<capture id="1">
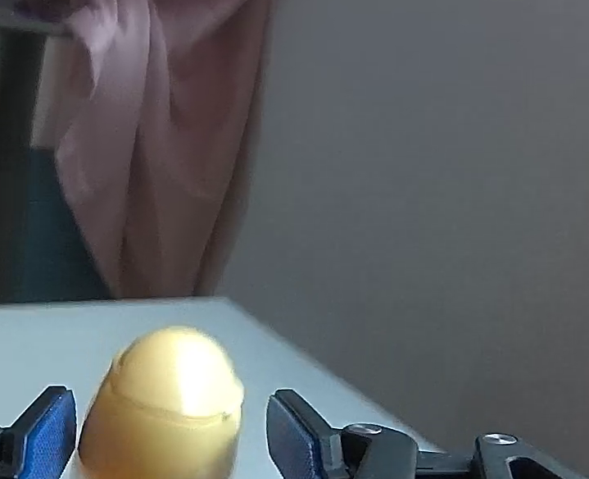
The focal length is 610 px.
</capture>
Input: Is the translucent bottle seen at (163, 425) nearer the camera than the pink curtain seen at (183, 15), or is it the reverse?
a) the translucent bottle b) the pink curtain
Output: a
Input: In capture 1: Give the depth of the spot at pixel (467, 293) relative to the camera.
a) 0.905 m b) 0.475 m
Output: a
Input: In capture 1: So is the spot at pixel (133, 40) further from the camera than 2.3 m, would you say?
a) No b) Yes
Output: a
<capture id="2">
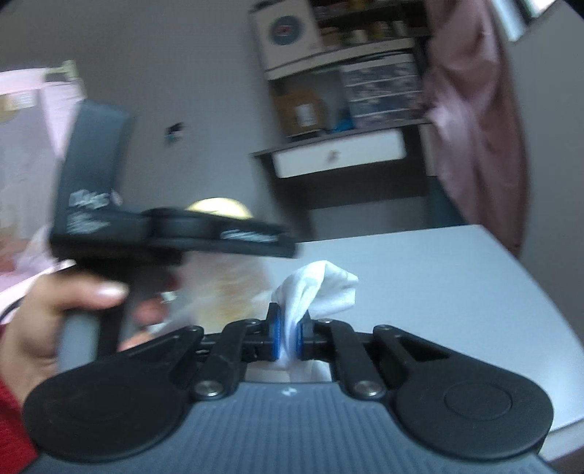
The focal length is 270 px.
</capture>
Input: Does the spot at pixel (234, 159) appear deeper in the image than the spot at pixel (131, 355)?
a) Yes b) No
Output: a
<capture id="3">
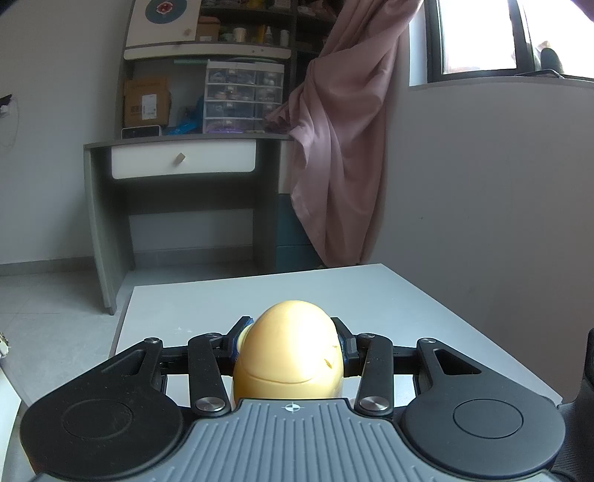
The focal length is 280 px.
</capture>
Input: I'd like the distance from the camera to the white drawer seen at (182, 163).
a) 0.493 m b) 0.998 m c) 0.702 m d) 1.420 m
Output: b
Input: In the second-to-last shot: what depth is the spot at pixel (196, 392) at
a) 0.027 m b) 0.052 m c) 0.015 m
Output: b
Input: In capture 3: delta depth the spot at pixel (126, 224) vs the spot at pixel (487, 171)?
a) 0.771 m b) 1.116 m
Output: a
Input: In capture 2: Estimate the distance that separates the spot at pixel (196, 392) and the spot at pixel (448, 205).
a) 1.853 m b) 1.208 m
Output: b
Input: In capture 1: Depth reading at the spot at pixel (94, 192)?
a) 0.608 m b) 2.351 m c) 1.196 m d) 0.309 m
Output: c
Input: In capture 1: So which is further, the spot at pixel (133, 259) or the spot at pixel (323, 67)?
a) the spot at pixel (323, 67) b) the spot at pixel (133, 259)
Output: b
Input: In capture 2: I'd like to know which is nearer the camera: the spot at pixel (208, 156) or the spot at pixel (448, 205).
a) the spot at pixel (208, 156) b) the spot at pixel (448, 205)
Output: b
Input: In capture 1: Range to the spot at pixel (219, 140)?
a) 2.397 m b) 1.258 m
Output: b
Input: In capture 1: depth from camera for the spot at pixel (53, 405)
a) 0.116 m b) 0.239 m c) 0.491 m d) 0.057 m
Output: a
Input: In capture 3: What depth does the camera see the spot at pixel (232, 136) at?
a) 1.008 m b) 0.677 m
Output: a
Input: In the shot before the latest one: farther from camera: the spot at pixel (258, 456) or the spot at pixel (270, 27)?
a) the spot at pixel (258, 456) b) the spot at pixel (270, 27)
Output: b
